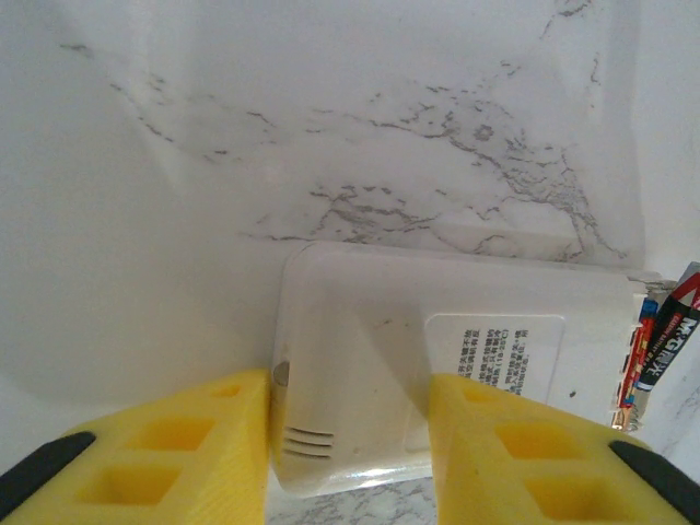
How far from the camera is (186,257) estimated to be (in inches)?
3.21

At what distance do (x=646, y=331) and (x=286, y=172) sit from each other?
0.378 feet

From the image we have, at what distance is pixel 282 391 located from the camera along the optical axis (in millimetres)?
84

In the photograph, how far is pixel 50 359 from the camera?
7.5 centimetres

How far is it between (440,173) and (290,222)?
1.52 inches

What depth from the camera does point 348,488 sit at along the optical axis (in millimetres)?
89

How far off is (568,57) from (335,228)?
0.259ft

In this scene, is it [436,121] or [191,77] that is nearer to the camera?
[191,77]

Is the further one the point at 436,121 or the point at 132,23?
the point at 436,121

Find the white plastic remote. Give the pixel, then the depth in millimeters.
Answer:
(361, 328), 82 millimeters

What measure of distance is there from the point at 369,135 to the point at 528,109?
47 mm

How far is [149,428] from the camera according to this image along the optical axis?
69mm

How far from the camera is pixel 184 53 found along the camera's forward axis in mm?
75

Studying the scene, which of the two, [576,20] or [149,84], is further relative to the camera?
[576,20]

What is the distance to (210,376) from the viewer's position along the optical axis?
8.8 cm

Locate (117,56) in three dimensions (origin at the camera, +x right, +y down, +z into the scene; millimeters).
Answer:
(-39, -34, 71)

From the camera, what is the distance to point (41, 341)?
0.243 ft

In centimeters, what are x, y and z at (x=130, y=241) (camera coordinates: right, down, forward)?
(-3.9, -0.4, 7.7)
